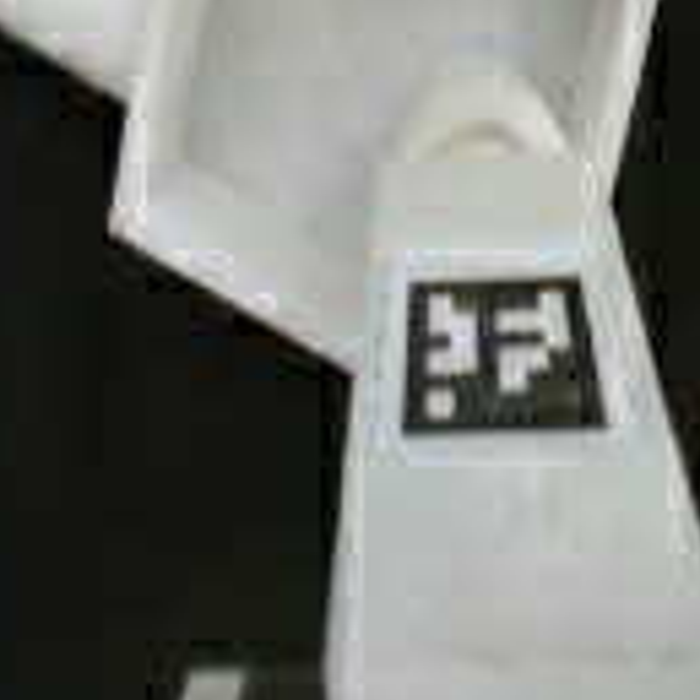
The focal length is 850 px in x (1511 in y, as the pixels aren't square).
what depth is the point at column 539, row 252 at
0.090 m
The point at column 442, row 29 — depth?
0.153 m
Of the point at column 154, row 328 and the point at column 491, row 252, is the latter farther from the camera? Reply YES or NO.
NO
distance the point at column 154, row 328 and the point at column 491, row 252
0.092 m
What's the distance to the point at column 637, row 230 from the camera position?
0.157 m
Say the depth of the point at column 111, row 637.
0.178 m
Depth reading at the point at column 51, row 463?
0.173 m
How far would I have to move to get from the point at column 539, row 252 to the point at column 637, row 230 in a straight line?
0.075 m
